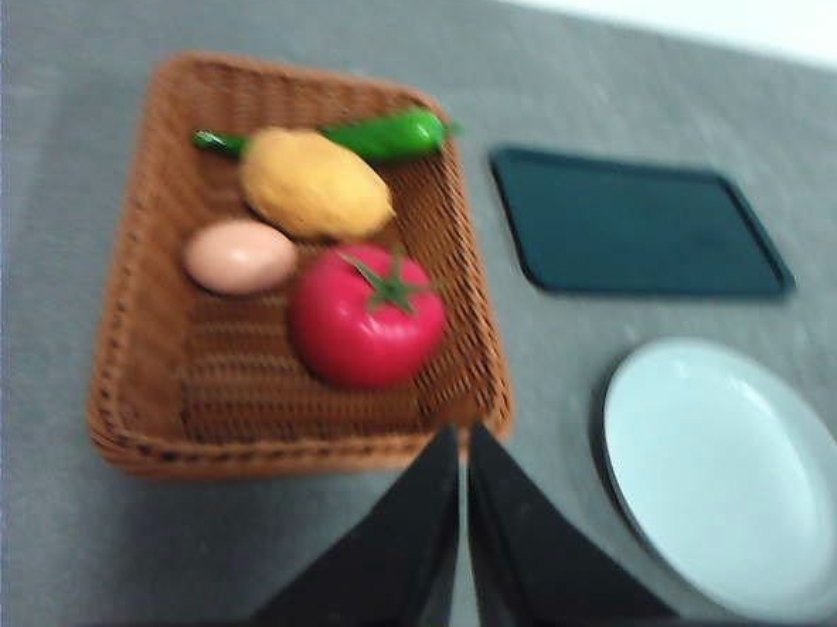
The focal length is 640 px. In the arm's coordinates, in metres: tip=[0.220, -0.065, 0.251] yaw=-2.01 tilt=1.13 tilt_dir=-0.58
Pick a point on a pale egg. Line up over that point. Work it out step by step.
Pale egg: at (237, 258)
Spot straight below the gripper: below the picture
Offset right in the picture ~ -0.082 m
Offset up in the picture ~ 0.194 m
Picture right, in the arm's axes = (cos(yaw), sin(yaw)) = (cos(-2.01), sin(-2.01)) = (-0.425, -0.905)
Picture up, in the arm's axes = (-sin(yaw), cos(yaw)) = (0.905, -0.425)
Move = offset right * picture right + offset up * picture up = -0.082 * (-0.425, -0.905) + 0.194 * (0.905, -0.425) = (0.210, -0.008) m
New position = tip + move = (0.220, -0.065) + (0.210, -0.008) = (0.430, -0.073) m
Distance to move = sqrt(0.210**2 + (-0.008)**2) = 0.210 m
Lined up before moving (within 0.02 m)? 0.210 >= 0.02, so no
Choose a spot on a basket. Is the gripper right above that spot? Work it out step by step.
Basket: at (157, 415)
Spot straight below the gripper: below the picture
Offset right in the picture ~ -0.098 m
Offset up in the picture ~ 0.108 m
Picture right, in the arm's axes = (cos(yaw), sin(yaw)) = (cos(-2.01), sin(-2.01)) = (-0.425, -0.905)
Picture up, in the arm's axes = (-sin(yaw), cos(yaw)) = (0.905, -0.425)
Move = offset right * picture right + offset up * picture up = -0.098 * (-0.425, -0.905) + 0.108 * (0.905, -0.425) = (0.139, 0.043) m
New position = tip + move = (0.220, -0.065) + (0.139, 0.043) = (0.359, -0.022) m
Distance to move = sqrt(0.139**2 + 0.043**2) = 0.145 m
Lined up (within 0.02 m)? 0.145 >= 0.02, so no
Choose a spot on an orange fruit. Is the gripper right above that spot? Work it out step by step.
Orange fruit: at (315, 183)
Spot straight below the gripper: below the picture
Offset right in the picture ~ -0.051 m
Offset up in the picture ~ 0.247 m
Picture right, in the arm's axes = (cos(yaw), sin(yaw)) = (cos(-2.01), sin(-2.01)) = (-0.425, -0.905)
Picture up, in the arm's axes = (-sin(yaw), cos(yaw)) = (0.905, -0.425)
Move = offset right * picture right + offset up * picture up = -0.051 * (-0.425, -0.905) + 0.247 * (0.905, -0.425) = (0.245, -0.059) m
New position = tip + move = (0.220, -0.065) + (0.245, -0.059) = (0.465, -0.124) m
Distance to move = sqrt(0.245**2 + (-0.059)**2) = 0.252 m
Lined up (within 0.02 m)? 0.252 >= 0.02, so no
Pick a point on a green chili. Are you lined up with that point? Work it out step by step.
Green chili: at (385, 133)
Spot straight below the gripper: below the picture
Offset right in the picture ~ -0.013 m
Offset up in the picture ~ 0.315 m
Picture right, in the arm's axes = (cos(yaw), sin(yaw)) = (cos(-2.01), sin(-2.01)) = (-0.425, -0.905)
Picture up, in the arm's axes = (-sin(yaw), cos(yaw)) = (0.905, -0.425)
Move = offset right * picture right + offset up * picture up = -0.013 * (-0.425, -0.905) + 0.315 * (0.905, -0.425) = (0.291, -0.122) m
New position = tip + move = (0.220, -0.065) + (0.291, -0.122) = (0.511, -0.187) m
Distance to move = sqrt(0.291**2 + (-0.122)**2) = 0.316 m
Lined up (within 0.02 m)? 0.316 >= 0.02, so no
